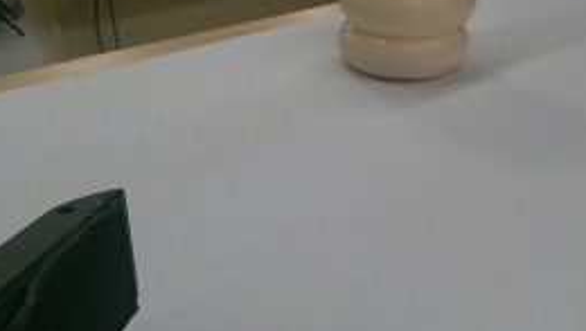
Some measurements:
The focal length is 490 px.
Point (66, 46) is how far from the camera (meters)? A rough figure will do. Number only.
1.49
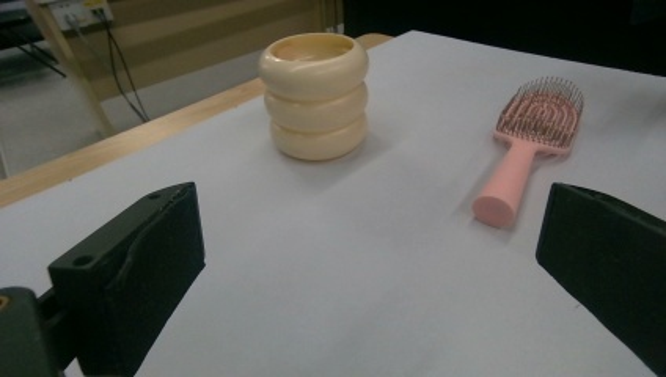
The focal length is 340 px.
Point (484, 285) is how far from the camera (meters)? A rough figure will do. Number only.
0.23
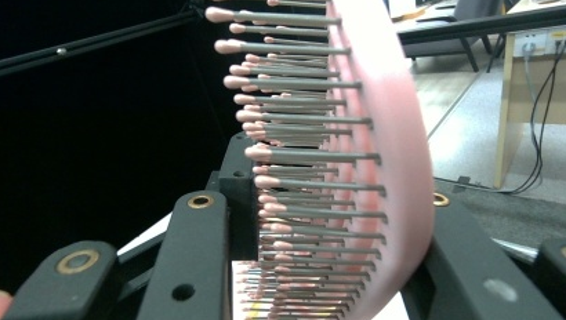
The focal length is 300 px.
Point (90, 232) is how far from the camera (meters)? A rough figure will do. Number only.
1.06
